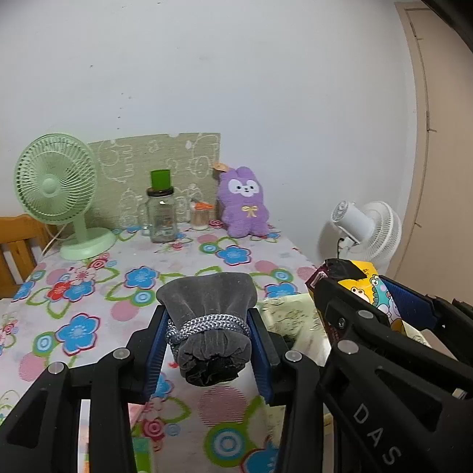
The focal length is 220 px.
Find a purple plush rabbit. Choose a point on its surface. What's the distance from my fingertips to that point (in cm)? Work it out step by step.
Where the fingertips would meet: pixel (204, 313), depth ≈ 13.1 cm
Purple plush rabbit: pixel (243, 204), depth ≈ 60.2 cm
Ahead = object depth − fingertip depth = 60.2 − 13.1 = 47.1 cm
Right of the fingertips ≈ 10.6 cm
Down from the fingertips ≈ -17.4 cm
Distance = √(ahead² + right² + down²) = √(47.1² + 10.6² + (-17.4)²) = 51.3 cm
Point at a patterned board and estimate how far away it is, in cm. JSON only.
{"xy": [159, 160], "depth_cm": 62.5}
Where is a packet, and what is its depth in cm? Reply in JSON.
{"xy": [367, 282], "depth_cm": 10.7}
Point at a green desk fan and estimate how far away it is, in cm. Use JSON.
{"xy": [58, 186], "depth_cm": 38.7}
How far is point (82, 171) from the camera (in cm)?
40.4
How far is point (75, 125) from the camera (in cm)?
51.0
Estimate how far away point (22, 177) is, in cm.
35.7
